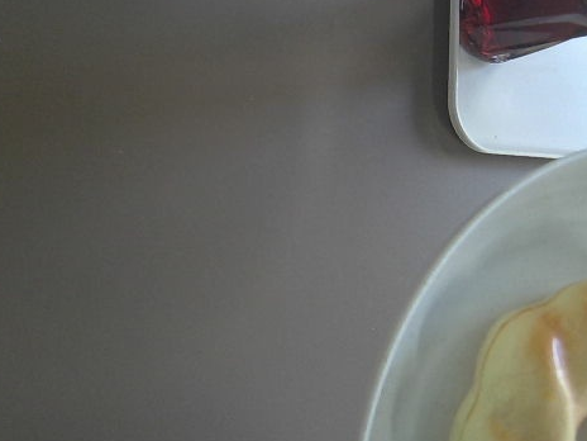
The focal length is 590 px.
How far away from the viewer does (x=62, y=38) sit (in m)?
0.289

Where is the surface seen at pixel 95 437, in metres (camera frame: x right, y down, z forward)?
(-0.099, 0.109, 0.302)

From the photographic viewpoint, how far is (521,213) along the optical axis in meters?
0.181

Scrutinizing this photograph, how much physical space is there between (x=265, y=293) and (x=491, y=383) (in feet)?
0.617

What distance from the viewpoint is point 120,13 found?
301 mm

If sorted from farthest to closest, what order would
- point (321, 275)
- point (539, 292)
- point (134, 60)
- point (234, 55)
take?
point (321, 275), point (234, 55), point (134, 60), point (539, 292)

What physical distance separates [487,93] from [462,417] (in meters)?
0.296

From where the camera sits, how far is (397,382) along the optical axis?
0.548 ft

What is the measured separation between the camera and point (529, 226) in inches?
7.20

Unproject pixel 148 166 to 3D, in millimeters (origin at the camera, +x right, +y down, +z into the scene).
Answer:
(-76, -28, 310)

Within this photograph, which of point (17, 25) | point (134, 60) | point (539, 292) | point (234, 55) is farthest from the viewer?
point (234, 55)

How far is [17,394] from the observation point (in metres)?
0.285

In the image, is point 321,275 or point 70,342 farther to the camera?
point 321,275

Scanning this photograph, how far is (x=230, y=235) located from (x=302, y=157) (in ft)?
0.211

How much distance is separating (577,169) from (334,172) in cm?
18.9

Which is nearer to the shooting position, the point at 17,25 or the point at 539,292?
the point at 539,292

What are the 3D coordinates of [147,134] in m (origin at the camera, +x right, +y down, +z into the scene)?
(-0.077, -0.045, 0.309)

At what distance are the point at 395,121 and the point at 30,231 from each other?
0.225 m

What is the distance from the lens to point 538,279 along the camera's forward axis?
7.44 inches

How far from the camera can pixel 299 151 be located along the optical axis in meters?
0.349

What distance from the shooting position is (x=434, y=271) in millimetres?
175

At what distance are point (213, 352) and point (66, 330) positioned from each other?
7.8cm

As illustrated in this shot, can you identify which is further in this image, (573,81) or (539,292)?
(573,81)
